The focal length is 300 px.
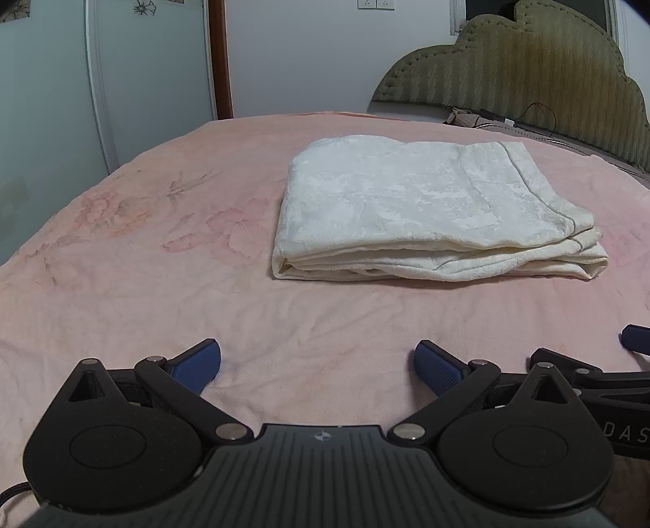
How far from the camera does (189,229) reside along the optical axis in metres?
0.244

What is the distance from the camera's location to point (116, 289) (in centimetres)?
18.1

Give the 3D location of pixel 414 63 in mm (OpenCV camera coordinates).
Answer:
(425, -973, 1114)

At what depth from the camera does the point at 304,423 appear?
11.9 centimetres

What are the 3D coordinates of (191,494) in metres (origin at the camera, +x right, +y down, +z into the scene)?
(-0.024, 0.041, 0.041)

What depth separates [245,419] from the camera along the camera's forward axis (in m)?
0.119

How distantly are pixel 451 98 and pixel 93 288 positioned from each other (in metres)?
1.524

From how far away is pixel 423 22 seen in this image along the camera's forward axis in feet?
3.305

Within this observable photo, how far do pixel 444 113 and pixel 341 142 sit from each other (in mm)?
1295

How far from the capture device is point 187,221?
0.253m

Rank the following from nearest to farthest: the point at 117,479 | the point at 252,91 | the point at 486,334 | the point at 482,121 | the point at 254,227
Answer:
1. the point at 117,479
2. the point at 486,334
3. the point at 254,227
4. the point at 482,121
5. the point at 252,91

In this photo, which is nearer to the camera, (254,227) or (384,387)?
(384,387)

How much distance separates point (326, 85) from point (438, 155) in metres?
1.262

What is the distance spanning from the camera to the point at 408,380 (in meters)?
0.135

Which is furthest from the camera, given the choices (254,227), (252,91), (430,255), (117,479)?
(252,91)

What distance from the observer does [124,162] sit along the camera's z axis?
0.785 metres

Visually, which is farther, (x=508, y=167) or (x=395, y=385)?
(x=508, y=167)

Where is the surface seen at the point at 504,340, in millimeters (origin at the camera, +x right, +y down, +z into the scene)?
(105, 39, 150)

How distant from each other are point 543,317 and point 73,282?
1.142 ft

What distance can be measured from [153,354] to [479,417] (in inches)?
6.06

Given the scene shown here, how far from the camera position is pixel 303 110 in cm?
138.2

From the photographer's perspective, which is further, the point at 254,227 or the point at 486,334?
the point at 254,227

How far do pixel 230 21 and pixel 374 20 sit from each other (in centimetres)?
71.9
